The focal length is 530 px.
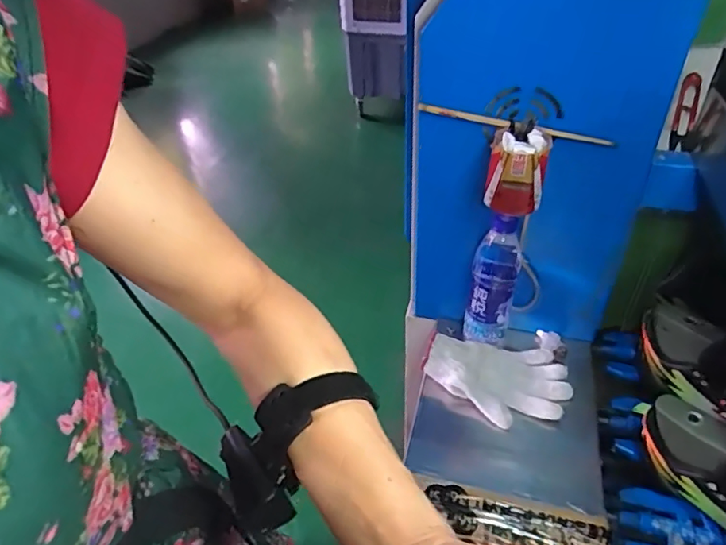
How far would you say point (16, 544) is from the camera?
0.622 feet

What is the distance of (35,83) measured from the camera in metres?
0.21

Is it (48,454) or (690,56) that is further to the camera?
(690,56)

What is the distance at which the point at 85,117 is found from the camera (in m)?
0.23

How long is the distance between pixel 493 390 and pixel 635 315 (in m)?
0.29

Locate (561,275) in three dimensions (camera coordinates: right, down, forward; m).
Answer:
(0.281, 0.004, 0.746)

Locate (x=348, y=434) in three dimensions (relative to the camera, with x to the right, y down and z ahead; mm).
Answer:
(-9, 96, 313)

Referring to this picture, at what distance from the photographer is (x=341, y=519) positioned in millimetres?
295

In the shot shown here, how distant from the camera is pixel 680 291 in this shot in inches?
30.86

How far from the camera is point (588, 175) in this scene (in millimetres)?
642

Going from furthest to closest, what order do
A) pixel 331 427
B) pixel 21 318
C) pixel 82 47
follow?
pixel 331 427
pixel 82 47
pixel 21 318

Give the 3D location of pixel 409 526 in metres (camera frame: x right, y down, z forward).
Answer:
(0.025, 0.135, 0.279)

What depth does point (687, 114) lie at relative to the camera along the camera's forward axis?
60.1 centimetres

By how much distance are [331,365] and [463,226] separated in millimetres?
476

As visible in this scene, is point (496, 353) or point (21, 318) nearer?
point (21, 318)

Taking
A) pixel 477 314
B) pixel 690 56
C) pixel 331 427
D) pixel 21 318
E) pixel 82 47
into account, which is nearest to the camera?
pixel 21 318

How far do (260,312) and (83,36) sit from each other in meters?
0.19

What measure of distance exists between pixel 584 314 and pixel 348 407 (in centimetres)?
55.3

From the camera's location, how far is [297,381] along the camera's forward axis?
337 millimetres

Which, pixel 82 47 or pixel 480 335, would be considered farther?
pixel 480 335

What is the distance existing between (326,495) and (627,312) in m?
0.69

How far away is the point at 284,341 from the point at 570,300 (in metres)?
0.54

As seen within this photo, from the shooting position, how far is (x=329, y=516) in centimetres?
30.2
